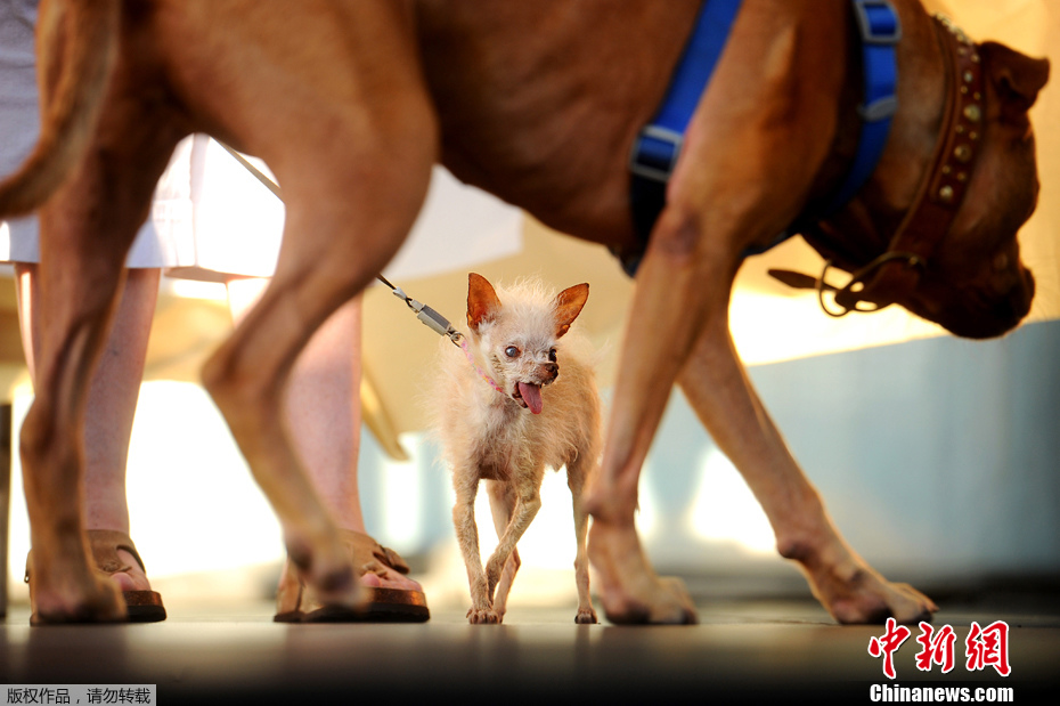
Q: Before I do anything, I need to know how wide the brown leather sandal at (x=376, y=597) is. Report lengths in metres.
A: 0.10
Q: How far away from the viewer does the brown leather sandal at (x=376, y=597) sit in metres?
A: 1.66
